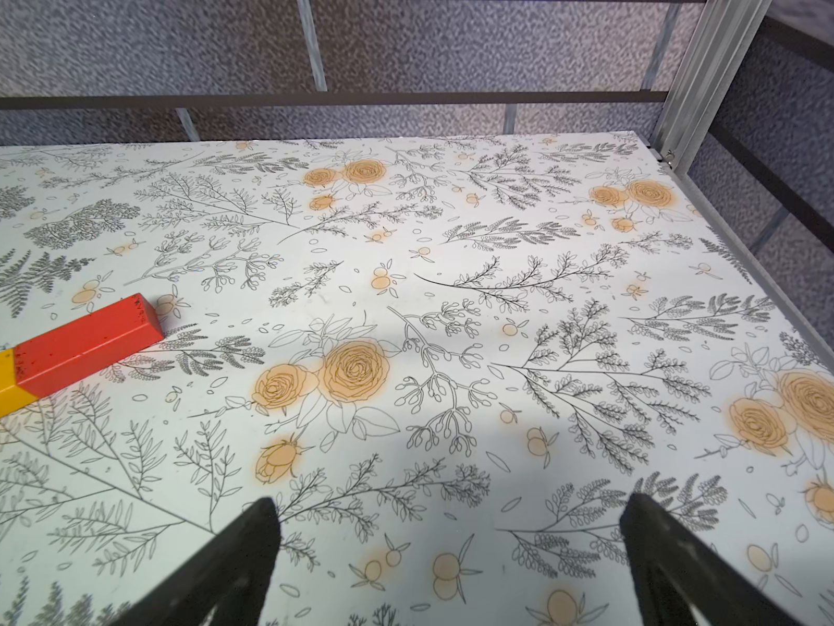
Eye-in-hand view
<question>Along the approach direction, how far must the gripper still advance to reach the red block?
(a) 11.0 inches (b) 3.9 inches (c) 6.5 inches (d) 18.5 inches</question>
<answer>b</answer>
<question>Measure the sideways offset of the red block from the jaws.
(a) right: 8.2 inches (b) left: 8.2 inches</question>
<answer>b</answer>
